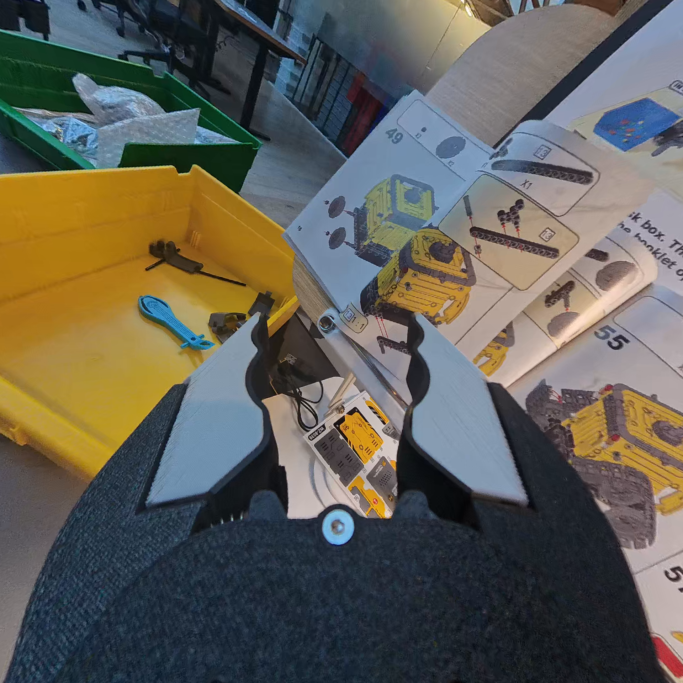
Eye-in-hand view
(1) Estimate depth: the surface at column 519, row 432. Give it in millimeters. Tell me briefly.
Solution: The surface at column 519, row 432 has a depth from the camera of 74 mm.
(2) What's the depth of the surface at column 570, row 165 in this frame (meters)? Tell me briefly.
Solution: The distance between the lens and the surface at column 570, row 165 is 0.12 m.
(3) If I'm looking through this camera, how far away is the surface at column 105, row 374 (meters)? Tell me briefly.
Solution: Measured from the camera, the surface at column 105, row 374 is 0.25 m away.
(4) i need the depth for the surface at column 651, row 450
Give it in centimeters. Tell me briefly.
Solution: Along the camera's viewing axis, the surface at column 651, row 450 is 13 cm out.
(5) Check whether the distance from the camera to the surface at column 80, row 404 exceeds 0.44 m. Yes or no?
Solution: no
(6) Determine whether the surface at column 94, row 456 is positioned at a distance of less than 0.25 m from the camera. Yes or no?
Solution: yes
